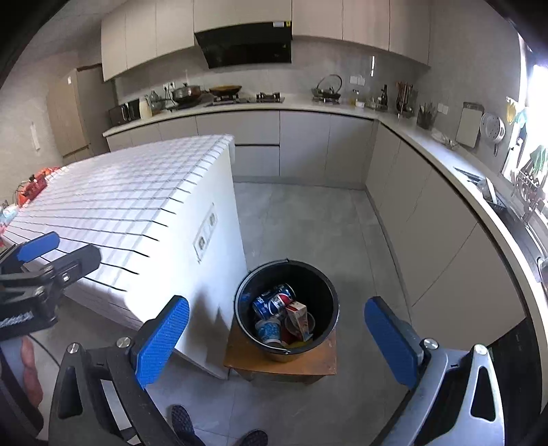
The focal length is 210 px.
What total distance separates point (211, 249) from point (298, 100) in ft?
5.70

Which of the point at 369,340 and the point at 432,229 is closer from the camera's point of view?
the point at 432,229

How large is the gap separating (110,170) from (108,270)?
0.54 metres

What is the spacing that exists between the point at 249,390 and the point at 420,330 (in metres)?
0.95

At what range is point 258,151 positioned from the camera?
1799 mm

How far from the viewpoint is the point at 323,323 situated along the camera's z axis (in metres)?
0.49

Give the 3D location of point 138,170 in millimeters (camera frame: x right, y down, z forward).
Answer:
(-429, -207, 529)

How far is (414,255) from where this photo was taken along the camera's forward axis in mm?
1032

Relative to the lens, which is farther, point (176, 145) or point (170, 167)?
point (176, 145)

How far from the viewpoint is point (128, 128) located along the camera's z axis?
1.58 metres

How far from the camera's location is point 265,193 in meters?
1.93

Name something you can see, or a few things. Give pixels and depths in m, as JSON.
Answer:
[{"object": "white tiled island", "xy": [130, 199], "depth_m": 0.412}, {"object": "black bucket", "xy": [327, 285], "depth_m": 0.475}, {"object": "blue patterned paper cup", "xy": [269, 329], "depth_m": 0.524}, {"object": "low wooden stool", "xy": [308, 364], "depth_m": 0.561}, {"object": "blue Pepsi can", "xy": [274, 302], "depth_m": 0.531}]

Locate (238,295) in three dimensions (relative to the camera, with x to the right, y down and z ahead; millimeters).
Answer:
(-86, 133, 458)

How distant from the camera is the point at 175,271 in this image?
1.364 feet

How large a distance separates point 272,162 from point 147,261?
1751 millimetres

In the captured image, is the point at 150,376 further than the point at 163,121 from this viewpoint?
No

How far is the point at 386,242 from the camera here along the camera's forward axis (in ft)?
4.84

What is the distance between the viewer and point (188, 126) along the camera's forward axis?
5.341 feet
